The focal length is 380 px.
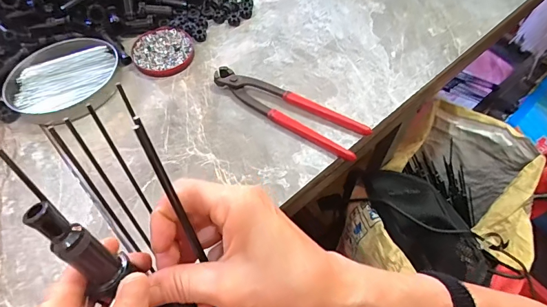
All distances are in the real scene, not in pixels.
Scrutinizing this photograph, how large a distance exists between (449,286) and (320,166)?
0.610 ft

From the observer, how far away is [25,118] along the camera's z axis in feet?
1.51

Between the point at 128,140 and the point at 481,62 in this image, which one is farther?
the point at 481,62

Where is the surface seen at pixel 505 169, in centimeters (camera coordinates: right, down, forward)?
(43.2, 3.0, 71.5)

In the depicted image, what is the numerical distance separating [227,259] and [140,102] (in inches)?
12.09

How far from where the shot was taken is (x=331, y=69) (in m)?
0.50

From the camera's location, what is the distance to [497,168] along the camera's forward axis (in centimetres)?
72.3

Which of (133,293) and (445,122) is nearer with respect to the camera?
(133,293)

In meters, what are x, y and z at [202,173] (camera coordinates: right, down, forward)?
(-0.078, 0.022, 0.422)

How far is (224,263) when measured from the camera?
227 mm

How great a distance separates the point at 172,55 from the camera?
51.0 centimetres

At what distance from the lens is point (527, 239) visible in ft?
2.12

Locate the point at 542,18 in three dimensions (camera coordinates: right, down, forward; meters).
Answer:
(0.841, -0.423, 1.201)

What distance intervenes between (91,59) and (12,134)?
5.11 inches

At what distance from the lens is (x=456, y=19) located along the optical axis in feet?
1.80

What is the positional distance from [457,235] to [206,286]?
46.5 centimetres

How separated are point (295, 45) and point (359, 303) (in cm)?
38.3

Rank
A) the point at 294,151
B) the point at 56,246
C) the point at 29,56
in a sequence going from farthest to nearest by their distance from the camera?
1. the point at 29,56
2. the point at 294,151
3. the point at 56,246

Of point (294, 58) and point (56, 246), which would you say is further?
point (294, 58)

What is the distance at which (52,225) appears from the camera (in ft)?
0.62

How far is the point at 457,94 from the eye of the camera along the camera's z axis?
1375mm

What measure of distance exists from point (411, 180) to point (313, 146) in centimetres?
26.1

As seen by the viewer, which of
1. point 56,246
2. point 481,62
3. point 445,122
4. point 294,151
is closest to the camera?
point 56,246
